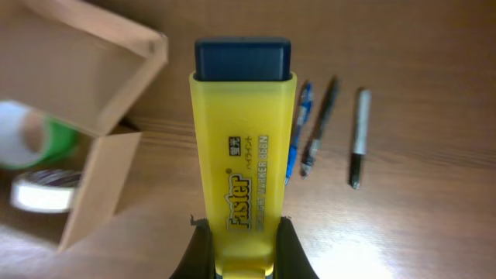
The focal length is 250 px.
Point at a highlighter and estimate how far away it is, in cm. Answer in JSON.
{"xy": [242, 80], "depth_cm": 6.1}
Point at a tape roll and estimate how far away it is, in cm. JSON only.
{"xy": [43, 192], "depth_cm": 27.1}
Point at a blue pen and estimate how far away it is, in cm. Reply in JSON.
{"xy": [307, 95], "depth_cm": 34.9}
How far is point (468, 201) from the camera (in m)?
0.36
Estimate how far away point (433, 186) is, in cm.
35.9
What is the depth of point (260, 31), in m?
0.34
